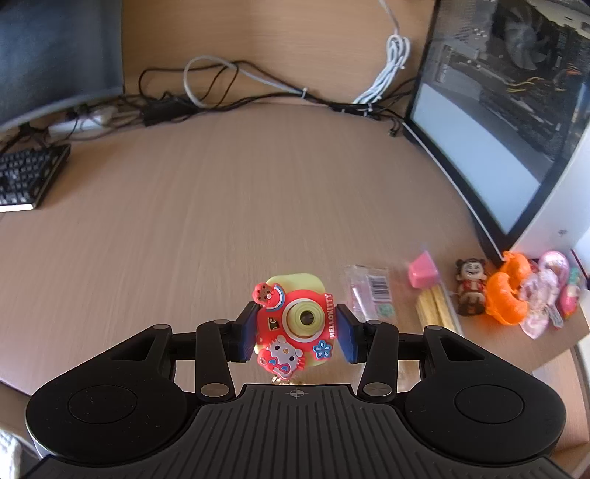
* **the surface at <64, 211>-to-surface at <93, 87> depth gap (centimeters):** 4.2
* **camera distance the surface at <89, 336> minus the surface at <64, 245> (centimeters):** -5.4
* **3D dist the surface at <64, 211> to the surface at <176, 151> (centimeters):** 18.9
